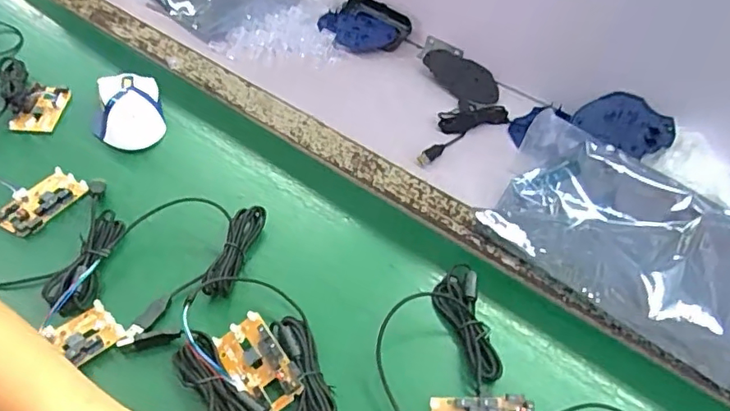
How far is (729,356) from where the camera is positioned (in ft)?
1.583

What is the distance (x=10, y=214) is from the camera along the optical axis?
0.501 meters

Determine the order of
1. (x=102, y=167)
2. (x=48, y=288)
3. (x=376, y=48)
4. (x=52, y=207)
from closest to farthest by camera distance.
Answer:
(x=48, y=288) < (x=52, y=207) < (x=102, y=167) < (x=376, y=48)

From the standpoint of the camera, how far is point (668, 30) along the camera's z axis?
89.6 cm

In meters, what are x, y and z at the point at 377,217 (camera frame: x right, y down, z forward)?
(0.012, 0.013, 0.562)

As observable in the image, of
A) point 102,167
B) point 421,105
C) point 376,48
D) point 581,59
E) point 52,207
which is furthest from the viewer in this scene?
point 581,59

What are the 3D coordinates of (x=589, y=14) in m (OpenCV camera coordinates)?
(0.361, -0.306, 0.916)

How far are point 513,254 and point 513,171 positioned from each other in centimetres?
12.5

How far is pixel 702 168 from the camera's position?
0.622 meters

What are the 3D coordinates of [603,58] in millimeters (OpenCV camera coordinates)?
(408, -250, 972)

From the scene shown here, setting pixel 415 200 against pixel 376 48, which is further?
pixel 376 48

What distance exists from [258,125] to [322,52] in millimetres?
189

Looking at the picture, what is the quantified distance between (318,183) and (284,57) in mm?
258

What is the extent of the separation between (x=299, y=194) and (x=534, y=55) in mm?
636

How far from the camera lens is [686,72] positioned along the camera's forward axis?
922 mm

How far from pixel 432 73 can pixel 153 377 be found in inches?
20.86

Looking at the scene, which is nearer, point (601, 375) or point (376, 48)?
point (601, 375)

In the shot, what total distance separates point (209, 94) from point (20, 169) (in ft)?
0.754

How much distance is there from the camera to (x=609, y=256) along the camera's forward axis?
1.755ft

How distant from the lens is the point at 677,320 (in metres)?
0.500

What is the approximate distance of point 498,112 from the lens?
0.717 metres

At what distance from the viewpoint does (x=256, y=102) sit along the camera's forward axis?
2.198 feet

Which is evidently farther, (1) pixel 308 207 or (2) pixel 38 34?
(2) pixel 38 34
